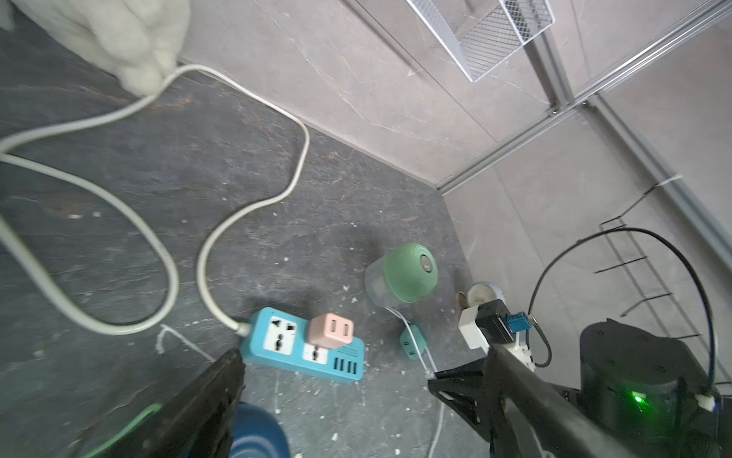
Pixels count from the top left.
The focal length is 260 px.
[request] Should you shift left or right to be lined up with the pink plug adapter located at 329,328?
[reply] left
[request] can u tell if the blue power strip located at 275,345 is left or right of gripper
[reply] left
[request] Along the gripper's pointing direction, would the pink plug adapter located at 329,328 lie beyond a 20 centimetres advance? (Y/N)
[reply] N
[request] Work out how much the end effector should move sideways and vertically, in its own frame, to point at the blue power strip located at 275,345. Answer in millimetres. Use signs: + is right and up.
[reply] -99, -158
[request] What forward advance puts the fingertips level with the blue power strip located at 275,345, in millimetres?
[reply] 132
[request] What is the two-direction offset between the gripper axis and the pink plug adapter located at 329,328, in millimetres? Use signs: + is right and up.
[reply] -41, -147
